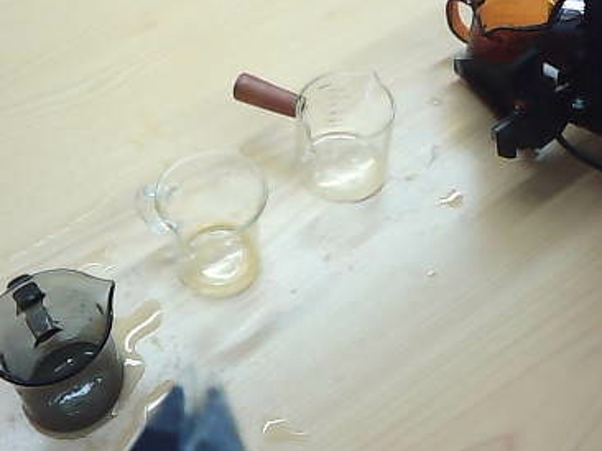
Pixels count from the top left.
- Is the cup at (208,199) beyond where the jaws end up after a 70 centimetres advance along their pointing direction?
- no
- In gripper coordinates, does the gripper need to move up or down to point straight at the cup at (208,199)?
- down
